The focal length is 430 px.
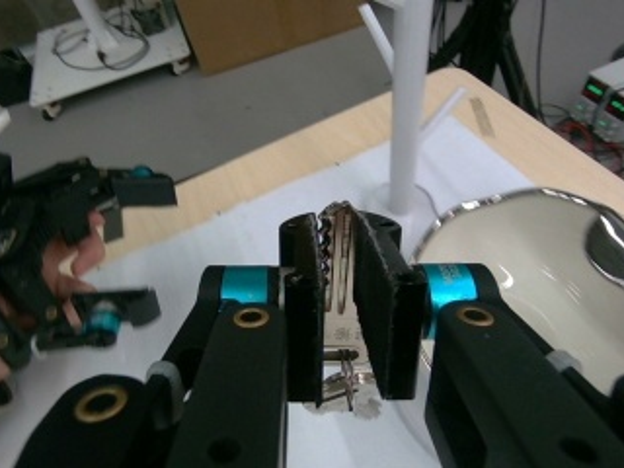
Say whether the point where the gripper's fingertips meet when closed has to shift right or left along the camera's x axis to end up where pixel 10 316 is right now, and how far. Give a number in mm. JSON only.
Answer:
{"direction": "left", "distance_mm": 157}

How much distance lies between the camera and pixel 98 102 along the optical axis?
1.747 m

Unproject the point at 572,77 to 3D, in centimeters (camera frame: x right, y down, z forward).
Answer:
(89.0, -53.9, 148.7)

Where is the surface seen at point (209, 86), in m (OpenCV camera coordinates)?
(-0.421, -0.602, 1.711)

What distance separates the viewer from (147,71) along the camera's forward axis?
184.8 cm

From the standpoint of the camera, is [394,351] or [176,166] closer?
[394,351]

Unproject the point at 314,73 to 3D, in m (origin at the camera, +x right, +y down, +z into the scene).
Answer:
(0.009, -0.637, 1.676)

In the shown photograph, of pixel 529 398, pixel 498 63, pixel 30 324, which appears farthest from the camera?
pixel 498 63

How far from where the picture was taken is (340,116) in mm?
509

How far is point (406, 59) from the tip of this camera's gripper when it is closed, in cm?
18.2

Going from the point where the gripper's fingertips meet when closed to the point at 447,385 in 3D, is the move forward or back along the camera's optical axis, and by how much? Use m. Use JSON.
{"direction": "back", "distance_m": 0.042}

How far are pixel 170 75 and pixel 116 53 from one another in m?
0.267

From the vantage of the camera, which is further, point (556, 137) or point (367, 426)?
point (556, 137)

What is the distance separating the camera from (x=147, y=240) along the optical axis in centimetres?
42.3

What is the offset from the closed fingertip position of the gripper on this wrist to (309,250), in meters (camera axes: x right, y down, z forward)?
(-0.004, -0.003, -0.022)

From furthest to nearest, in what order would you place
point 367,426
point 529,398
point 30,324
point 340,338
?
point 367,426 → point 30,324 → point 340,338 → point 529,398

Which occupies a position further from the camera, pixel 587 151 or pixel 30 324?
pixel 587 151

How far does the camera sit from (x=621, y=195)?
0.383 metres

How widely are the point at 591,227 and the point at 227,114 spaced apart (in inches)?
59.56

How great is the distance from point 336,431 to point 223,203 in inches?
9.98

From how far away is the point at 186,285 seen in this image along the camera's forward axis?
36.7 cm

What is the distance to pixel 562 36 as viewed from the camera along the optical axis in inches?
64.44

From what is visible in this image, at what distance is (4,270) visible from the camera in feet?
0.683

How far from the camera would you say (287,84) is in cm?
165.1

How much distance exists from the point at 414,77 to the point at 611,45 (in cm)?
174.3

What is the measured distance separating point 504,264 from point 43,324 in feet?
0.904

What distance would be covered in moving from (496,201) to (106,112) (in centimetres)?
179.3
